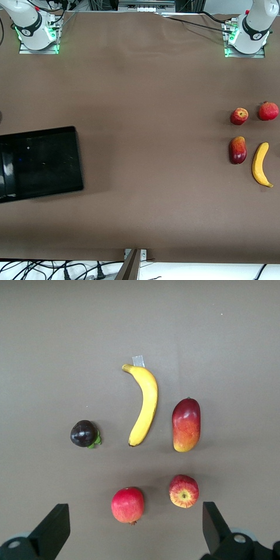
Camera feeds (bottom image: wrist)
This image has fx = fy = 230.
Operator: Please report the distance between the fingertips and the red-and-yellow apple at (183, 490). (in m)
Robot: 0.353
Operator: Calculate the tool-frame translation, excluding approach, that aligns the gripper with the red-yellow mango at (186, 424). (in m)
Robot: 0.083 to the right; 0.030 up
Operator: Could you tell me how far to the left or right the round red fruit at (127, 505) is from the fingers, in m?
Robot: 0.043 to the left
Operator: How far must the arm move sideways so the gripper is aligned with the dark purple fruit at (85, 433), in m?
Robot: 0.139 to the left
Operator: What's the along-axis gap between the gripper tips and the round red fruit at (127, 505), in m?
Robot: 0.328
